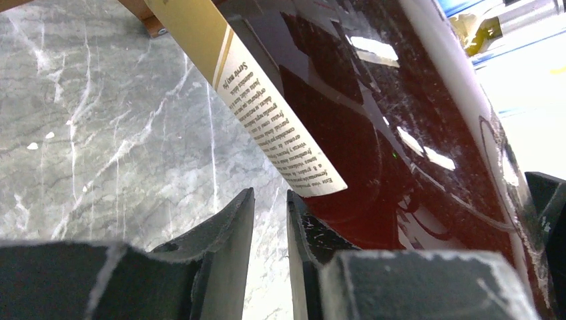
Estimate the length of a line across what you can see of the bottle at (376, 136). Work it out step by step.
Actual size ≈ 6.2 cm
Endpoints: (301, 196), (469, 63)
Apparent size = sqrt((469 - 301)^2 + (196 - 63)^2) = 214 px
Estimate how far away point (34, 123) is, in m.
0.165
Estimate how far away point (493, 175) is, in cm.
8.6
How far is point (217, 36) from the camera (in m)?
0.075
